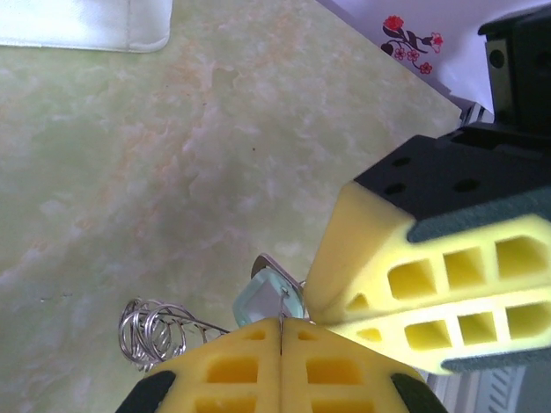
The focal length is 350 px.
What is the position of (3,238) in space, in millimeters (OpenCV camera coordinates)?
(-187, 22, 237)

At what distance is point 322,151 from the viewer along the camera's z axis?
0.39 meters

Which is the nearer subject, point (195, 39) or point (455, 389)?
point (455, 389)

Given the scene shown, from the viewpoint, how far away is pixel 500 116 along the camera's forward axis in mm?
114

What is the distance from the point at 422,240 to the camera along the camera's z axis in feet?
0.25

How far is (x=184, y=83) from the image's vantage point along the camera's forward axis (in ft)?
1.21

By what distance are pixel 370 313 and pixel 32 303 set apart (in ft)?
0.76

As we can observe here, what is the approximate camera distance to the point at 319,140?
400mm

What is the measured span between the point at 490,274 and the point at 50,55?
0.39m

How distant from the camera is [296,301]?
116mm

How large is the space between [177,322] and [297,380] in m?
0.21

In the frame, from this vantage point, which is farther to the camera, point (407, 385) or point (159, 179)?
point (159, 179)

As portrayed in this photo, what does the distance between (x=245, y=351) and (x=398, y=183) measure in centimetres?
5.7

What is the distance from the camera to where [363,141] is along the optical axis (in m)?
0.43

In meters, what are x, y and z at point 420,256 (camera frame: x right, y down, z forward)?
(0.033, 0.011, 0.078)

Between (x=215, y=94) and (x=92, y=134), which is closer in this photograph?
(x=92, y=134)

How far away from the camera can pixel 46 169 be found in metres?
0.27
